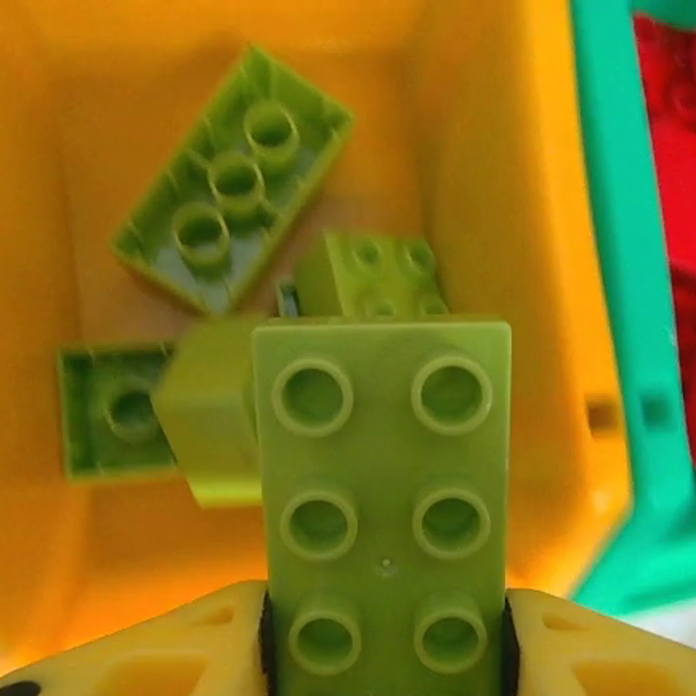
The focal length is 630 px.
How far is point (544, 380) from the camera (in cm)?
12.4
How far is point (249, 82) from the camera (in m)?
0.16
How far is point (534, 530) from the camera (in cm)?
13.3
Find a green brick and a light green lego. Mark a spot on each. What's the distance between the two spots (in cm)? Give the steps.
Green brick: at (384, 416), depth ≈ 7.6 cm
Light green lego: at (206, 396), depth ≈ 12.9 cm
Gap across the image ≈ 3.7 cm
Depth gap = 12.9 - 7.6 = 5.3 cm
Straight-line distance = sqrt(gap across the image^2 + depth gap^2) = sqrt(3.7^2 + 5.3^2) = 6.5 cm
